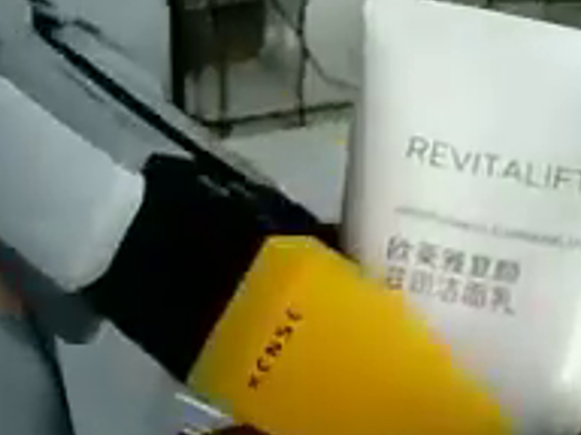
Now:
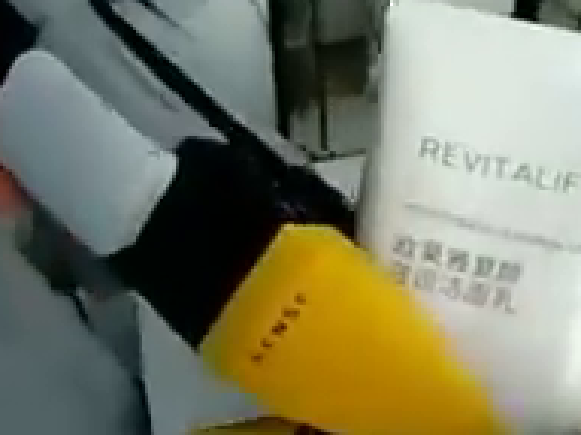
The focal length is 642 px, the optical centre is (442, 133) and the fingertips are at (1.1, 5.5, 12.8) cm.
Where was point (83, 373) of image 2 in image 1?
[9, 377]
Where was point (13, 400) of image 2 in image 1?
out of view
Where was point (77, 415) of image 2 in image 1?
[8, 422]
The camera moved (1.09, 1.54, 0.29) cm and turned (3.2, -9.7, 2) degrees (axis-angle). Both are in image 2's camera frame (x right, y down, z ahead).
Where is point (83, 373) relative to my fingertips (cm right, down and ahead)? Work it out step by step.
In image 1: (9, 377)
Lens distortion: too large to triangulate
Estimated depth ≈ 26.1 cm
Right of the camera ≈ -17.5 cm
Down from the camera ≈ 11.7 cm
Offset = (right, down, depth) - fingertips = (-17.5, 11.7, 26.1) - (1.1, 5.5, 12.8) = (-18.6, 6.2, 13.3) cm
If I closed now, would that point be between the fingertips? no
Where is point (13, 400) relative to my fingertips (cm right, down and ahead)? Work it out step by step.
In image 1: out of view, so can't triangulate
Estimated depth ≈ 23.0 cm
Right of the camera ≈ -20.0 cm
Down from the camera ≈ 12.4 cm
Offset = (right, down, depth) - fingertips = (-20.0, 12.4, 23.0) - (1.1, 5.5, 12.8) = (-21.1, 6.9, 10.2) cm
If I closed now, would that point be between the fingertips? no
